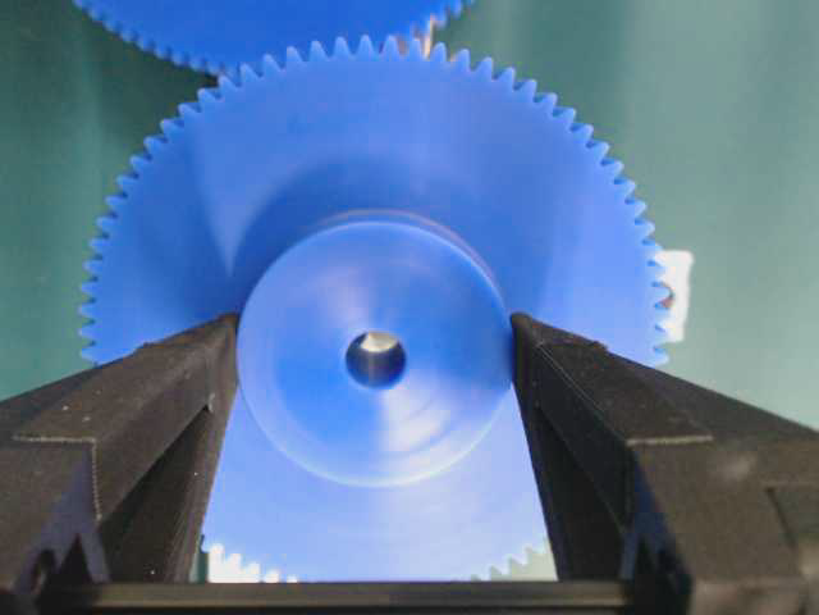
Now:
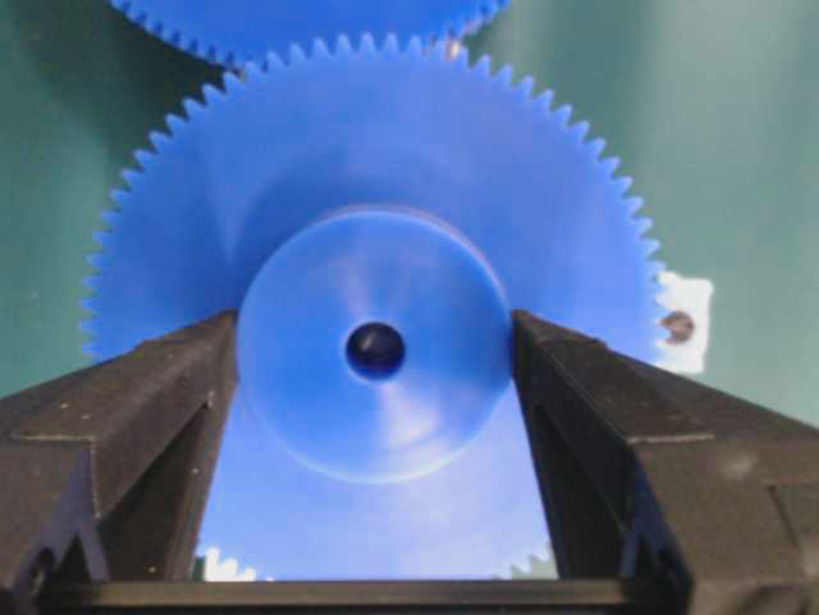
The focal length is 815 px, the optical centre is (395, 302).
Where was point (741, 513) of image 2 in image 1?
on the gripper
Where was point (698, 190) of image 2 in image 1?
hidden
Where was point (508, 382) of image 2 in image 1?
moved
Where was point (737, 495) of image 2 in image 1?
on the gripper
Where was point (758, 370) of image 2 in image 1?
hidden
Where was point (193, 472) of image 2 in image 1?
moved
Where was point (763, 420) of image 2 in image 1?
on the gripper
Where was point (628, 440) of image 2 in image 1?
on the gripper
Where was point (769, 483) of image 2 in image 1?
on the gripper
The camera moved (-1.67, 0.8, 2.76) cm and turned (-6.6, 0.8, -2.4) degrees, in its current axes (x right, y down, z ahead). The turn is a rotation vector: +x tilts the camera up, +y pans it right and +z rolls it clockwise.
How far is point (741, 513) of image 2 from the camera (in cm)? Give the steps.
Match in image 1: it moves with the camera, so can't triangulate
Estimated depth ≈ 8.9 cm
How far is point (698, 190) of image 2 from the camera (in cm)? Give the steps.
Match in image 1: hidden, so can't triangulate
Estimated depth ≈ 25.0 cm
